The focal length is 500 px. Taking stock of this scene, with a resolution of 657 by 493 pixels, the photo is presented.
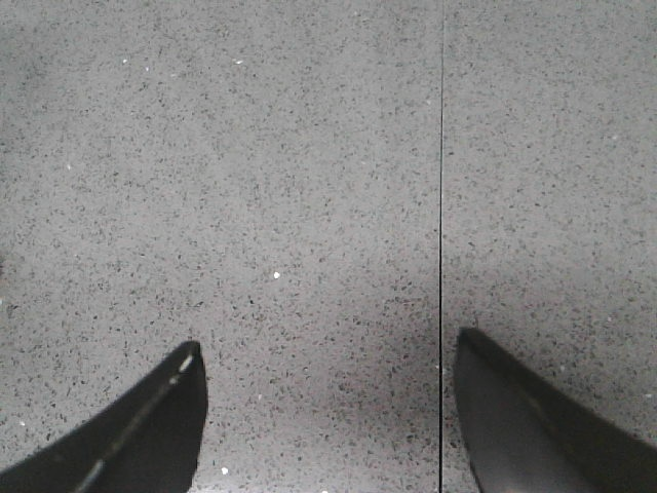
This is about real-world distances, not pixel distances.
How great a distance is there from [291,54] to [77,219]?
0.658 feet

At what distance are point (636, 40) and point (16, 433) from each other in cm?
49.0

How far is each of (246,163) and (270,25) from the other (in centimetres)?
12.6

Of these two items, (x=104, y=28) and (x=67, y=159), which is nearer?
(x=67, y=159)

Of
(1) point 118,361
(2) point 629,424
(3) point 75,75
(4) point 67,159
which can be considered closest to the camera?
(2) point 629,424

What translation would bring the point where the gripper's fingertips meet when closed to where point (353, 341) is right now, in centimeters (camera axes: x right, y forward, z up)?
(1.4, 19.2, -3.3)

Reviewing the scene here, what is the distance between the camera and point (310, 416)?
29.7 cm

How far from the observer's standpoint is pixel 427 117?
0.360 meters

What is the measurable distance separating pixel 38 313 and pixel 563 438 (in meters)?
0.352

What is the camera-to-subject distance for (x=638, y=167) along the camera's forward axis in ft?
1.074

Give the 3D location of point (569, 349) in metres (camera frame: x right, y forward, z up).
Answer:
(0.140, 0.293, -0.066)

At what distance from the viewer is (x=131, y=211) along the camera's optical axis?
36.1cm

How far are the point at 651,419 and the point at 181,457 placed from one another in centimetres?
27.7

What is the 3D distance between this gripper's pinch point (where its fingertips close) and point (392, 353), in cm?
19.5

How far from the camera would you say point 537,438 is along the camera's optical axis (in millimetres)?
75

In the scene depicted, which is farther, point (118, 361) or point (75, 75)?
point (75, 75)

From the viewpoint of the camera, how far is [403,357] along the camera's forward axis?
0.302 m

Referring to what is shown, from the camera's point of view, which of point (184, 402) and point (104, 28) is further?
point (104, 28)

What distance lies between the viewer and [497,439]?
91 mm

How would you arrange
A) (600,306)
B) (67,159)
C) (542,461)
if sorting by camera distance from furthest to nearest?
(67,159) > (600,306) > (542,461)

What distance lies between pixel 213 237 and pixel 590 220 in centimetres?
24.5

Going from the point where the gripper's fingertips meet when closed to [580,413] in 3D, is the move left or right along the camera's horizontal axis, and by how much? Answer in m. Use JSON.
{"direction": "right", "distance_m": 0.036}

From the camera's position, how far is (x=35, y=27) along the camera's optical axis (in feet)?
1.440

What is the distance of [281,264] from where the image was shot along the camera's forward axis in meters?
0.333

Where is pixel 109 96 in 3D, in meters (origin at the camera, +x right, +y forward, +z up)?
(-0.170, 0.402, 0.109)

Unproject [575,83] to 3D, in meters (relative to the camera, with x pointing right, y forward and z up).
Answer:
(0.174, 0.355, 0.105)

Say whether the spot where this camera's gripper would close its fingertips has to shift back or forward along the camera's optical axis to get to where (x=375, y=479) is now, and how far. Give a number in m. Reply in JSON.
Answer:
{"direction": "forward", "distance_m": 0.164}
